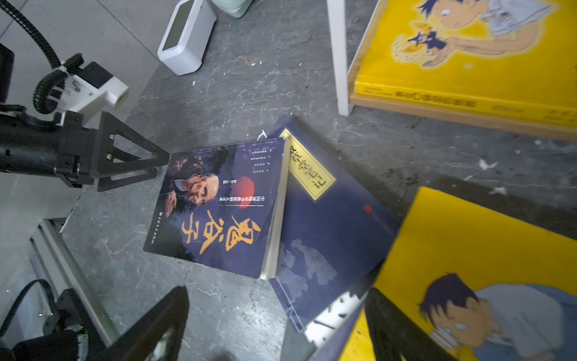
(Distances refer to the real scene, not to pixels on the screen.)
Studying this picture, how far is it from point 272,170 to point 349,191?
87 millimetres

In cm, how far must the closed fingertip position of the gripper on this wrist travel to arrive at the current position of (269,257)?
10.7

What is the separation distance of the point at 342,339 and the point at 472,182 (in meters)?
0.175

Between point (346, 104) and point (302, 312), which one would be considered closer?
point (302, 312)

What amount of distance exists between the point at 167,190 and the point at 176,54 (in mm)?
232

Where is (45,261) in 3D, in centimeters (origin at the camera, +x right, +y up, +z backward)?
(-46.0, -15.1, -40.4)

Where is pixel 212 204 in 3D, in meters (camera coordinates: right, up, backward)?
(-0.082, -0.030, -0.266)

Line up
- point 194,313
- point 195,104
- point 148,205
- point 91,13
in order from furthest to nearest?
point 91,13 → point 195,104 → point 148,205 → point 194,313

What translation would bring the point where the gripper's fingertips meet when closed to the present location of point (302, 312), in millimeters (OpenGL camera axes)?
(25, -61, -87)

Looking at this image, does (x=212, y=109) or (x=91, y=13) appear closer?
(x=212, y=109)

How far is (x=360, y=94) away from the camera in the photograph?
8.23 inches

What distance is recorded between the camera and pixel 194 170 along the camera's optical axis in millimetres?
304

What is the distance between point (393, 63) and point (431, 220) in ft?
0.452

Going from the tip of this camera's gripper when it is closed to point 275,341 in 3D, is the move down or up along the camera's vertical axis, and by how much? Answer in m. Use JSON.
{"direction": "down", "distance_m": 0.106}

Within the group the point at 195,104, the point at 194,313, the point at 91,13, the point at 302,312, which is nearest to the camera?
the point at 302,312

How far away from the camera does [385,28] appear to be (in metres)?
0.203

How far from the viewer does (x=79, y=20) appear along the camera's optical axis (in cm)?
40.5

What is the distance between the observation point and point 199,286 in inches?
10.46

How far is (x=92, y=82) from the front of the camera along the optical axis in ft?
0.829

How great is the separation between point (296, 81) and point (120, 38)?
17.78 inches

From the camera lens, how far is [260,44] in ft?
1.150

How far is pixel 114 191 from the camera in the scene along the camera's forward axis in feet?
1.280

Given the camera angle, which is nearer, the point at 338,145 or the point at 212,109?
the point at 338,145

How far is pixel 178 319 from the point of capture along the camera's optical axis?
0.272 feet

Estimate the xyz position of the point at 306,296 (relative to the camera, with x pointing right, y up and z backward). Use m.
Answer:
(0.028, -0.099, -0.185)

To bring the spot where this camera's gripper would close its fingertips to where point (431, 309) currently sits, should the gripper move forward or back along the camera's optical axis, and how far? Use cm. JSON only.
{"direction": "forward", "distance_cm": 4.6}

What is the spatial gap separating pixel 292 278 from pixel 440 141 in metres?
0.197
